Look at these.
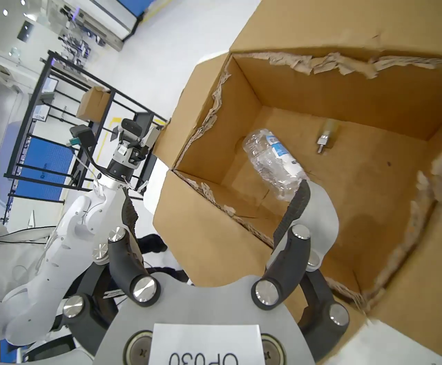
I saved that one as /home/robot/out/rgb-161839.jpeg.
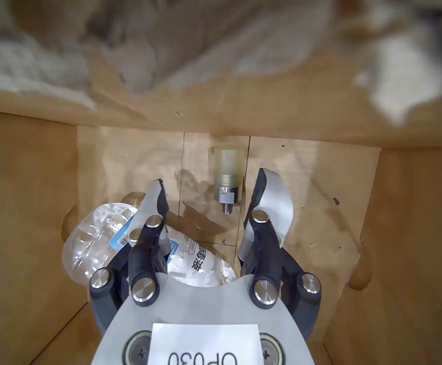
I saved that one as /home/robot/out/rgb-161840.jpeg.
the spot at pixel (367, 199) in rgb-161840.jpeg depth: 0.629 m
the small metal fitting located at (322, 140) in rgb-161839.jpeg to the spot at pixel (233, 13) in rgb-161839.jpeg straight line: 2.144 m
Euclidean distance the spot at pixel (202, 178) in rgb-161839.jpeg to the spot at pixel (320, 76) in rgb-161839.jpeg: 0.268 m
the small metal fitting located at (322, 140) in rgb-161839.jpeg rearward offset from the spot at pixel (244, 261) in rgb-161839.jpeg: 0.099 m
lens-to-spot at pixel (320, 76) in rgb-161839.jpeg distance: 0.211 m
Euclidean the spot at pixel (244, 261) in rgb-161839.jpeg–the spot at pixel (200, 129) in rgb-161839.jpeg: 0.218 m
